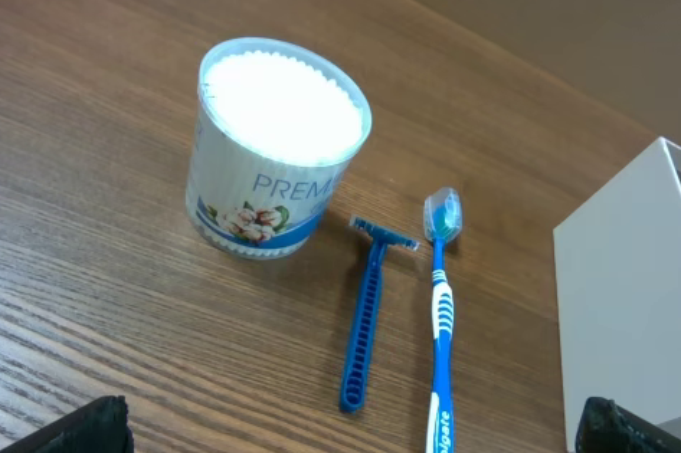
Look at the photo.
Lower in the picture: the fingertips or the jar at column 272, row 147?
the fingertips
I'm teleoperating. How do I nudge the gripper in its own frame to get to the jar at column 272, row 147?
left: 3.5 cm, up: 2.7 cm, forward: 12.6 cm
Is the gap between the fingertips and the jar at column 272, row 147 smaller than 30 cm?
yep
